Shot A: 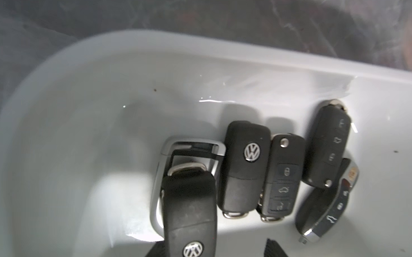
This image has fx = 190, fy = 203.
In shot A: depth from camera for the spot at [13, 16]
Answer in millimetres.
109
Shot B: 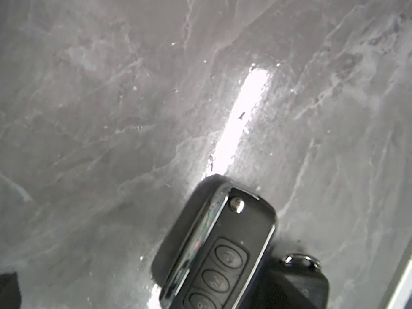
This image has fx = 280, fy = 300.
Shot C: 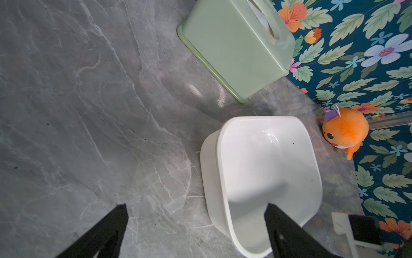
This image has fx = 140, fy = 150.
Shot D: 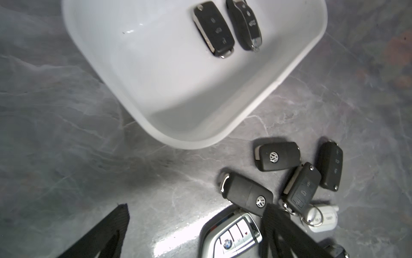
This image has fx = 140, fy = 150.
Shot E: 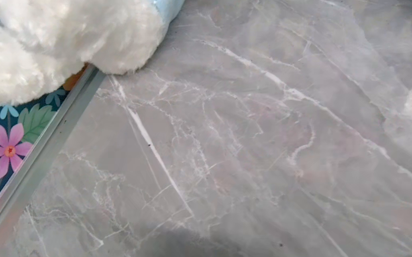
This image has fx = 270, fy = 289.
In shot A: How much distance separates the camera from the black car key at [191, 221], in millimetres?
108
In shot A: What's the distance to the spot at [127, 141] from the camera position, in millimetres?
124
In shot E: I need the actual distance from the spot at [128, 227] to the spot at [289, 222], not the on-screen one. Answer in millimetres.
116
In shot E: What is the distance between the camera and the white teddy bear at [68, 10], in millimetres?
223
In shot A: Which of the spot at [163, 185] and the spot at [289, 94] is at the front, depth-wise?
spot at [163, 185]
